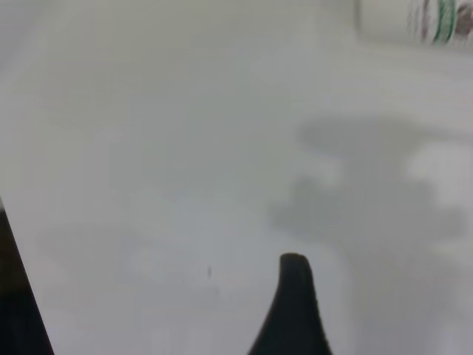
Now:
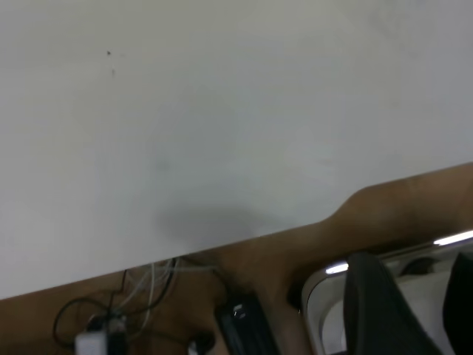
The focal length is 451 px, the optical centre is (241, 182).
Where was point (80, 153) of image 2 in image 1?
out of view
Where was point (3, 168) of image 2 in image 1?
out of view
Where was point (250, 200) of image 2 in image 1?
out of view
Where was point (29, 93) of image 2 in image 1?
[137, 316]
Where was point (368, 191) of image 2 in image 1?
out of view
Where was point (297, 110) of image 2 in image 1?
[434, 329]
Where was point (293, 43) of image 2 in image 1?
[419, 246]
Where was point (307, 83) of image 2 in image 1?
[443, 295]
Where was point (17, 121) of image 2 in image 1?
[130, 344]
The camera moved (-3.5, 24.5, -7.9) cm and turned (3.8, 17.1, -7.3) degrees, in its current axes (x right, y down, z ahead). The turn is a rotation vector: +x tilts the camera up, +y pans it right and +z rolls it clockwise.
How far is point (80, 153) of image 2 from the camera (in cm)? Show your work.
Same point in image 1: out of view, so can't triangulate
Estimated depth ≈ 49.5 cm
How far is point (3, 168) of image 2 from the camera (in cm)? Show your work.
Same point in image 1: out of view, so can't triangulate
Estimated depth ≈ 49.6 cm
